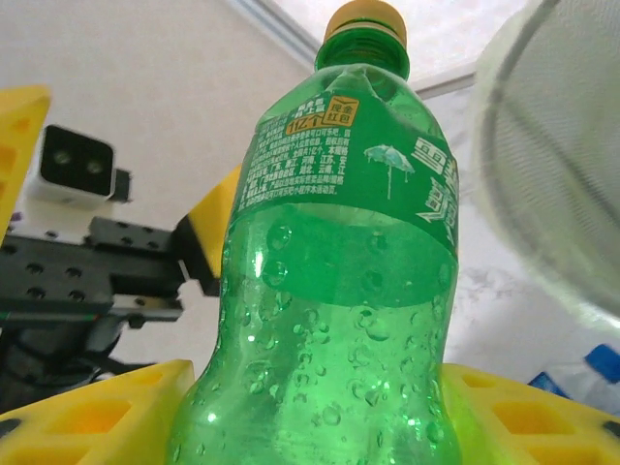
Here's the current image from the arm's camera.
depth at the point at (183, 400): 7.8 cm
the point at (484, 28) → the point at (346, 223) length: 65.4 cm
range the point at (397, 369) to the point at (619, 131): 31.8 cm
